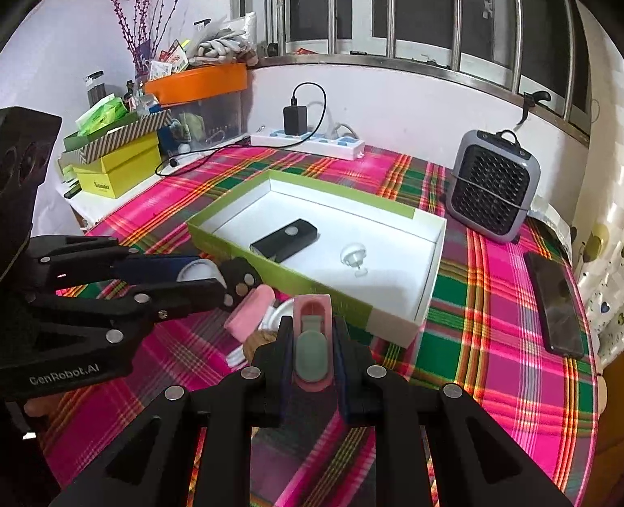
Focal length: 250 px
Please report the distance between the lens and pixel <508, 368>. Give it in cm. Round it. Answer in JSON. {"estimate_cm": 15}
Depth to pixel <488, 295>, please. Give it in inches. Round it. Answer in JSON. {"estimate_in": 8}
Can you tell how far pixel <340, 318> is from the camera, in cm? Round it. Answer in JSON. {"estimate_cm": 11}
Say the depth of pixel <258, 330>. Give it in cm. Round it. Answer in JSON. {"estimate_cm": 17}
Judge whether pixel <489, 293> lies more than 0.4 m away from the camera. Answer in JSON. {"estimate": false}
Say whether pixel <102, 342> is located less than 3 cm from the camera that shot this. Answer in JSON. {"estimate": false}
